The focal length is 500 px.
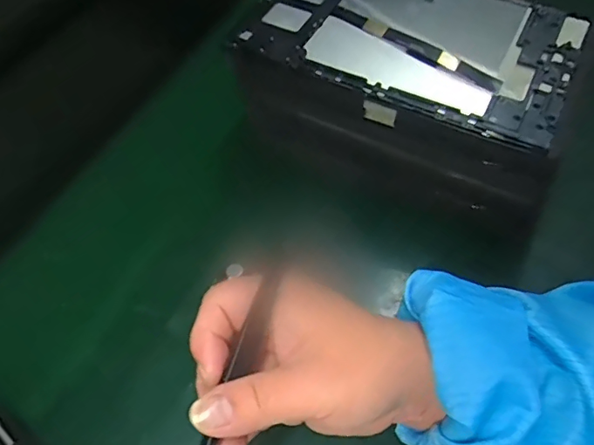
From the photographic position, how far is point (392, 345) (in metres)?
0.243

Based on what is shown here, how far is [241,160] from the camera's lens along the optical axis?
461 mm

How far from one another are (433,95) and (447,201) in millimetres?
80

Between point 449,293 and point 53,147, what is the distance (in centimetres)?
61.0

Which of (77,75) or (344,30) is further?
(77,75)

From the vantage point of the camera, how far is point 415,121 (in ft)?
1.088

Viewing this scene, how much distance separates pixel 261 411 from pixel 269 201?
272 millimetres

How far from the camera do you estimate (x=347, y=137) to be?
379mm

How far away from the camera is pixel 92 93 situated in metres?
0.690

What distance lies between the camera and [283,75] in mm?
359

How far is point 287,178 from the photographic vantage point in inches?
17.57

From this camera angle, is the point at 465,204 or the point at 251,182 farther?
the point at 251,182

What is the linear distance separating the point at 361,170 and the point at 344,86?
8.2 centimetres

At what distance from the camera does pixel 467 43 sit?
37.0cm

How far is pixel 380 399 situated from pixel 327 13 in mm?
280

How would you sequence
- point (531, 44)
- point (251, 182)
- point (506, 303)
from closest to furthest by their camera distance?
point (506, 303)
point (531, 44)
point (251, 182)

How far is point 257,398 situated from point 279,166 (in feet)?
0.846

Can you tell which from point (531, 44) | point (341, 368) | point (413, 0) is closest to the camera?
point (341, 368)

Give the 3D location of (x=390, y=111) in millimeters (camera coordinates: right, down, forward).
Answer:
(63, -75, 336)

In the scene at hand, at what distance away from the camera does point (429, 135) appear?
336mm

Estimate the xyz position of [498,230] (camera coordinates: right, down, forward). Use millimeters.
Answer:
(160, 6, 393)

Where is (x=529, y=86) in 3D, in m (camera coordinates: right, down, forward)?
(0.153, -0.089, 0.324)

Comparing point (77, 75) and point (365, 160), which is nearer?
point (365, 160)
